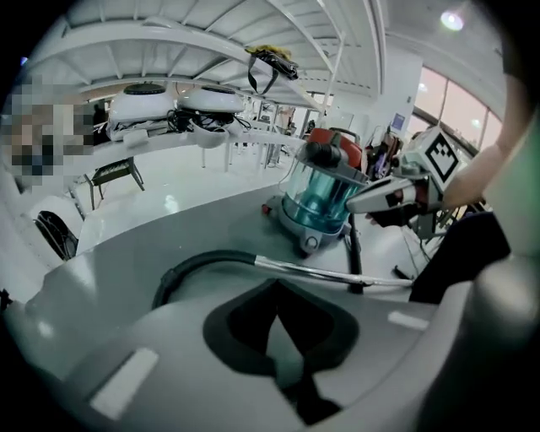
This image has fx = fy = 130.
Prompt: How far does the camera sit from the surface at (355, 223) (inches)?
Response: It's 31.3 in away.

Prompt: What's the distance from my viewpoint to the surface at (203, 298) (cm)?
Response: The camera is 27.9 cm from the surface at (203, 298).

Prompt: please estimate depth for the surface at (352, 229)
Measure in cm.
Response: It's about 63.1 cm away.

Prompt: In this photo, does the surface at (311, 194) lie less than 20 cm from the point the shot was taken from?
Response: no

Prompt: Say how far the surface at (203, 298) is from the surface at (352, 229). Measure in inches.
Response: Roughly 28.7 in in a straight line.

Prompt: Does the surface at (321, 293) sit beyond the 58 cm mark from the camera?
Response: no

